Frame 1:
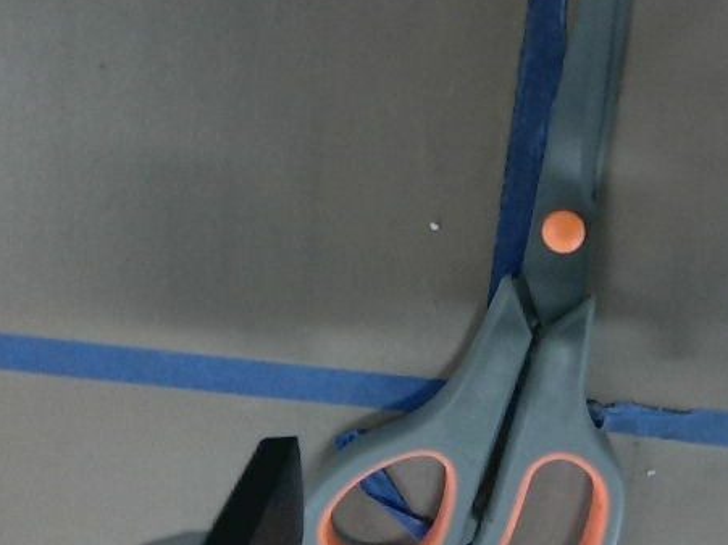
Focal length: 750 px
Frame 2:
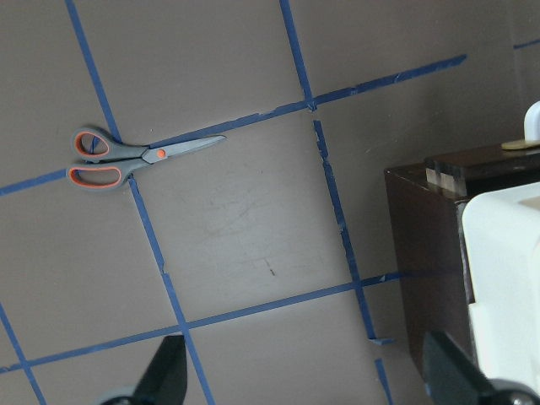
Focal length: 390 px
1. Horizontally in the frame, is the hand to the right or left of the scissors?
right
